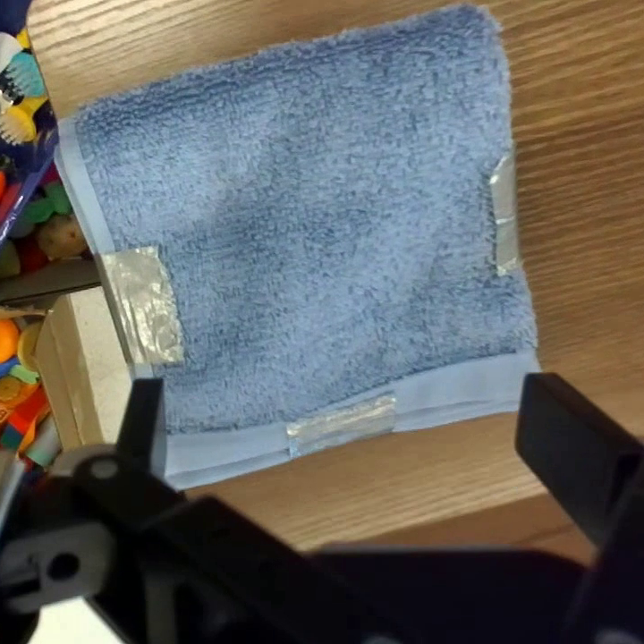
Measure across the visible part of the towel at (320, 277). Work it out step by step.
Actual size: about 13.7 cm
Opposite edges: (267, 49), (350, 405)
Size in pixels = sqrt((350 - 267)^2 + (405 - 49)^2) = 366 px
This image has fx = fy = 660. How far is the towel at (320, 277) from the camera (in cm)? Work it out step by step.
Depth = focal length * actual size / size in pixels = 660 * 13.7 / 366 = 24.7 cm
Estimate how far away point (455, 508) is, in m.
0.32
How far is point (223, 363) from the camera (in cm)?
24.9
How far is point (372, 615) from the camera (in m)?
0.07
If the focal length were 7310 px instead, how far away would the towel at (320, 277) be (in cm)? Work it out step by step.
Depth = focal length * actual size / size in pixels = 7310 * 13.7 / 366 = 273.6 cm
